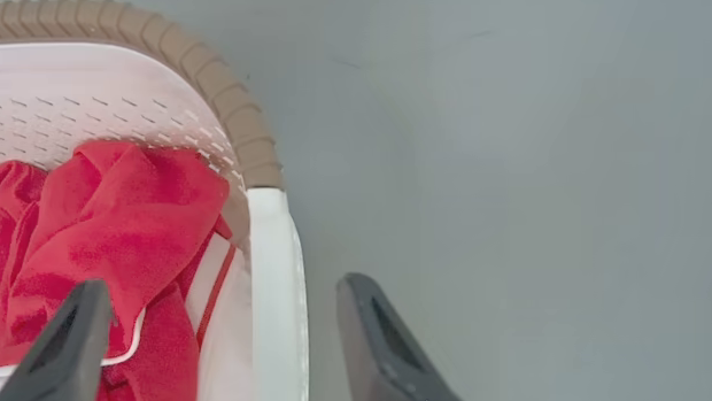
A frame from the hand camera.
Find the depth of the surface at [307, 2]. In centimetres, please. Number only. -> 30.5
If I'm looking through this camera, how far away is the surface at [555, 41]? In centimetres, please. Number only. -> 27.6
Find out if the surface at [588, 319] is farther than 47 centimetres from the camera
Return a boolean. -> false
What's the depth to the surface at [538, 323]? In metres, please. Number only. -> 0.258
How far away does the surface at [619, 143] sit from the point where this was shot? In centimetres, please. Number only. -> 26.4
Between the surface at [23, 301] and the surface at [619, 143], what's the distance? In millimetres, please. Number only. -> 245
